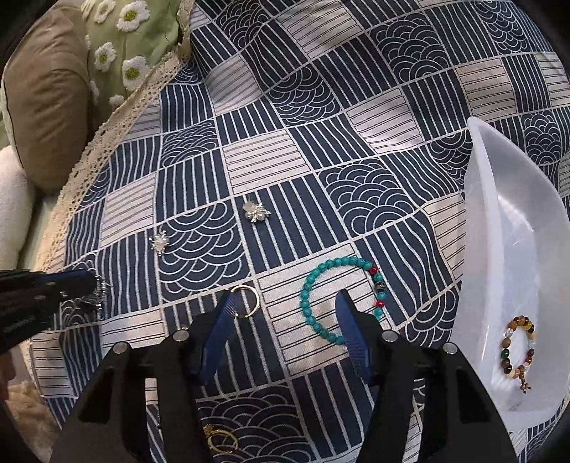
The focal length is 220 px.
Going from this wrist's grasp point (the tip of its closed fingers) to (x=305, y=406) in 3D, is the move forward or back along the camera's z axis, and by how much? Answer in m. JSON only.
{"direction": "back", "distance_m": 0.022}

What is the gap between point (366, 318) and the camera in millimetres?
88

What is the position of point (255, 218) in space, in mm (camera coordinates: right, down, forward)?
(-21, -14, 165)

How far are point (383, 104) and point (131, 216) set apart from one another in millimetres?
295

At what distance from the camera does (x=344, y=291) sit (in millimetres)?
114

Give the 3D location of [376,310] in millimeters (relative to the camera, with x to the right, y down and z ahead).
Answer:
(62, 49, 133)

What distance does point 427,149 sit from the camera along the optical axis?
0.667 feet

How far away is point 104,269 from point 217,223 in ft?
0.40

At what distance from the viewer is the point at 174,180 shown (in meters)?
0.20

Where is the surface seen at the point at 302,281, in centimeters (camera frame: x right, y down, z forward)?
(1.3, 3.0, 14.8)

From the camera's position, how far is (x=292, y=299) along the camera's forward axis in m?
0.14

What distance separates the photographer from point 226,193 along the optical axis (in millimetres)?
185

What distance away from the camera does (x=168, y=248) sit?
0.534ft

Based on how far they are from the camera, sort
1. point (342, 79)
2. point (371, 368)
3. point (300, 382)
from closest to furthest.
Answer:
point (371, 368), point (300, 382), point (342, 79)

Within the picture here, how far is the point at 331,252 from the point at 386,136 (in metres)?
0.16

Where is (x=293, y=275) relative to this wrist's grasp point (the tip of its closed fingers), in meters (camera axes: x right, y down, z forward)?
(0.005, -0.010, 0.020)

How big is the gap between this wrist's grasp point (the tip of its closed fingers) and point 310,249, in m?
0.04

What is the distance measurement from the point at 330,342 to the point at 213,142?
22.6cm

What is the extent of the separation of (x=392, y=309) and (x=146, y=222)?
215 mm

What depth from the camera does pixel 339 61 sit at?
181 millimetres

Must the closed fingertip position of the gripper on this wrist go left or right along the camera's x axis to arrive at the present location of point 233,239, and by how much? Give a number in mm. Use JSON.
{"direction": "left", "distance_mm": 40}

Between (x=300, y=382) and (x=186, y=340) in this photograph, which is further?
(x=300, y=382)

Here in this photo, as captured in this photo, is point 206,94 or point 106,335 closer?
point 106,335

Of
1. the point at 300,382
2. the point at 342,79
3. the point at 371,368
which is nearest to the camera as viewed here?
the point at 371,368

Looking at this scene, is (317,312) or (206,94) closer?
(317,312)

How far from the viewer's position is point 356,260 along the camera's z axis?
149 mm

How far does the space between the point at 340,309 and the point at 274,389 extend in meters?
0.07
